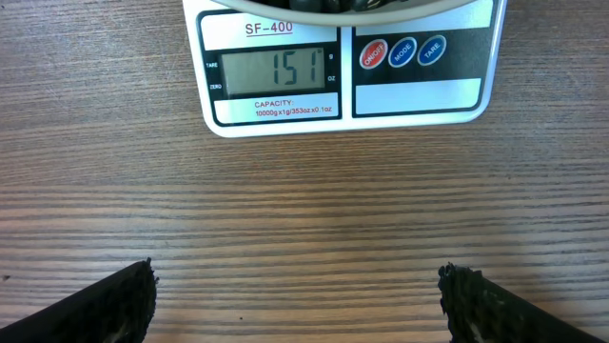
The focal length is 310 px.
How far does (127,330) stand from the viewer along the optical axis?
8.3cm

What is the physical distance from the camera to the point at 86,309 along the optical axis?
0.067 metres

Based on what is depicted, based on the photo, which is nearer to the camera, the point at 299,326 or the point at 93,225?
the point at 93,225

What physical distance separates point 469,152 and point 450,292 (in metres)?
0.114

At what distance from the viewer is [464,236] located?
0.203 m

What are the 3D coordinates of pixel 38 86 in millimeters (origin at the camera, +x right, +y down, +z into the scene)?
(-153, -49, 175)

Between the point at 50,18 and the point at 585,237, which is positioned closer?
the point at 50,18

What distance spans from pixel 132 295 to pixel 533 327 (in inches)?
3.80

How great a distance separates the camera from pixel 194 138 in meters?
0.184

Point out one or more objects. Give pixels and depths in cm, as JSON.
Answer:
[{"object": "scale", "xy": [419, 95], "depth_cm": 16.1}]

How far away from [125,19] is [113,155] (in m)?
0.078

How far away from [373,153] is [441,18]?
78 mm

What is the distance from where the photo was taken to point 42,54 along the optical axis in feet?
0.560

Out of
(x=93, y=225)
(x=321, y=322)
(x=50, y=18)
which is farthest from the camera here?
(x=321, y=322)

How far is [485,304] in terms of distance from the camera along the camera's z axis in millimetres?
79

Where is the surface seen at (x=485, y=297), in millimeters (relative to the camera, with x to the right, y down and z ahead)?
(46, 32, 79)

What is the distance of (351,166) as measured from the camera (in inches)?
7.46

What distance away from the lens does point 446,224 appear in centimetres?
20.1
